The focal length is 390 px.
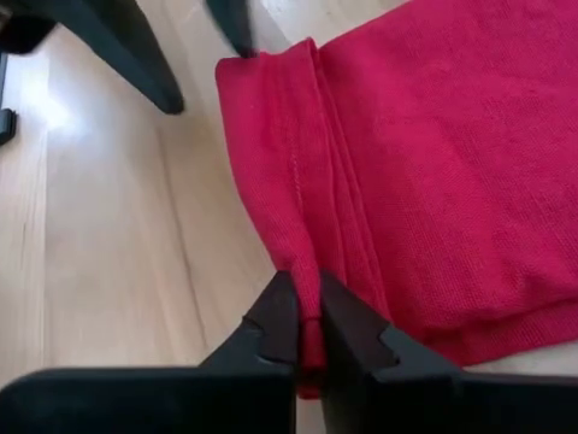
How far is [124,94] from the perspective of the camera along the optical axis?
0.192 metres

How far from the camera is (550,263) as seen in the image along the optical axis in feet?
0.314

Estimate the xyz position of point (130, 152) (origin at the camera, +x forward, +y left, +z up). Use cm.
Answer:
(17.2, 7.1, 2.9)

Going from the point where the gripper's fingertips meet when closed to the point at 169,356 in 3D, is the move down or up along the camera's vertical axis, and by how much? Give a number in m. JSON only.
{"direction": "down", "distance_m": 0.026}

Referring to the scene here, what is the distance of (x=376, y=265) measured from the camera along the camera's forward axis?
111mm

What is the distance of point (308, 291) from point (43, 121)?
19.5 cm

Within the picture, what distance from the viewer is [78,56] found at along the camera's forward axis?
22.6cm

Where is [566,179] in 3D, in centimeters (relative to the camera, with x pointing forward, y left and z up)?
(10.3, -7.1, 1.0)

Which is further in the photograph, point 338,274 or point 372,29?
point 372,29

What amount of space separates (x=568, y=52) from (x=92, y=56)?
226 millimetres

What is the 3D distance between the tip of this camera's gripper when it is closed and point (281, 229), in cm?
1.7

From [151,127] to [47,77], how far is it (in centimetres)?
11.0

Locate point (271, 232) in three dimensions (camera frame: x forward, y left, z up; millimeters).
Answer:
(112, 5, -4)

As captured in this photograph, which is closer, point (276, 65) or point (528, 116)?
point (528, 116)

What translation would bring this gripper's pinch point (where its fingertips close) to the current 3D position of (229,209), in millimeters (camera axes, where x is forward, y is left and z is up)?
(30, 27, 21)

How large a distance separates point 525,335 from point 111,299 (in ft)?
0.425

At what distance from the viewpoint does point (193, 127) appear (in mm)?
164

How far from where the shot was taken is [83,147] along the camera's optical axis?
7.31 inches

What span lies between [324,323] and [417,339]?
3.1 centimetres

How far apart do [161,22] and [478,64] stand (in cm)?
16.4

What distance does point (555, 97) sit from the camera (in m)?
0.114

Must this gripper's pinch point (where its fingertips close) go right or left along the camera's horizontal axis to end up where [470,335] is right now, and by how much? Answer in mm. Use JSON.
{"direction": "right", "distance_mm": 39}

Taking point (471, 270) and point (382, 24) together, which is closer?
point (471, 270)

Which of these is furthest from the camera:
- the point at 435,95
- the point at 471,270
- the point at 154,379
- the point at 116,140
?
the point at 116,140

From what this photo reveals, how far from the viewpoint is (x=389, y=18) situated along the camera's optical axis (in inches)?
5.65

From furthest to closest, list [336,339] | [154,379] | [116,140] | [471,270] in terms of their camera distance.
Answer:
[116,140], [471,270], [336,339], [154,379]

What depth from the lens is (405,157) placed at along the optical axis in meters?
0.120
